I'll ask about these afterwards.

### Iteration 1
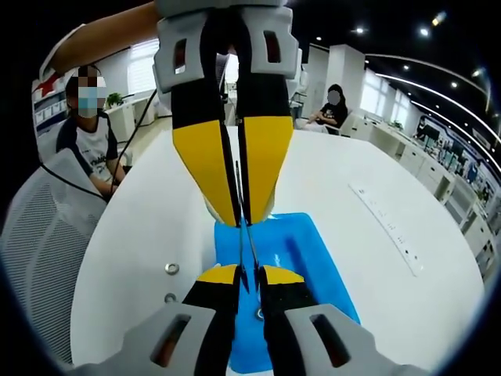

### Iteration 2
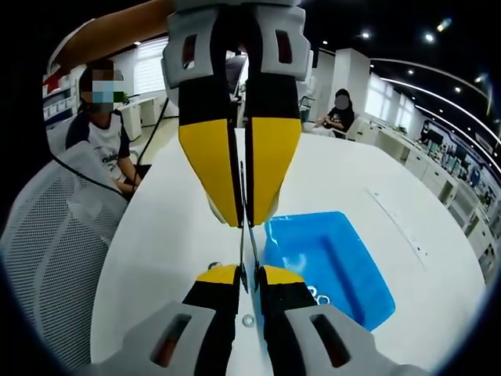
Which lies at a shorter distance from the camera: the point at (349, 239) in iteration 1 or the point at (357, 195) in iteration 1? the point at (349, 239) in iteration 1
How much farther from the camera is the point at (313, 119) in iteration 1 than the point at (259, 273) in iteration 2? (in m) 2.014 meters
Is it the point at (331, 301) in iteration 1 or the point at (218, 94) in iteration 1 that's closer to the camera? the point at (218, 94) in iteration 1
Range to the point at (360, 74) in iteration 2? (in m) approximately 2.729 meters
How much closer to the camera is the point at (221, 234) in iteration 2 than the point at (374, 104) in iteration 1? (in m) 3.255 meters
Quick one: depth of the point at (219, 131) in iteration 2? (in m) approximately 0.063 meters
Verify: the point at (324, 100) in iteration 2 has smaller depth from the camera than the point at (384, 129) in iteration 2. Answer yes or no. no
